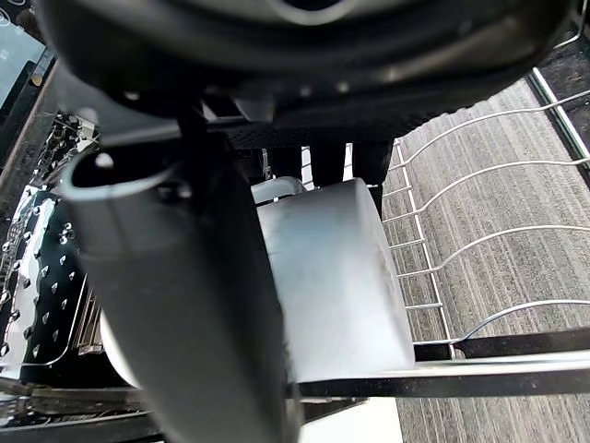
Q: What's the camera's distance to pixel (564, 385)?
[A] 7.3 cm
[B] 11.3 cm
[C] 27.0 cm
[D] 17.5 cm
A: [B]
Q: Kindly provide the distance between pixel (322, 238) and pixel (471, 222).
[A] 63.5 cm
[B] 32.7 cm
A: [A]
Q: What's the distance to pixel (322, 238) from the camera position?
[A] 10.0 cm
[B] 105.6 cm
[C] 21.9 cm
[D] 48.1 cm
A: [A]
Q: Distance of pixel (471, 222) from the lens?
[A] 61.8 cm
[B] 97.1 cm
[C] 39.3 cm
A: [A]
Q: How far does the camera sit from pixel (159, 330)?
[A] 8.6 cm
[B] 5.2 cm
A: [B]
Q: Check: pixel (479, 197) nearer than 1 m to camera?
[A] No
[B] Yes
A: [B]
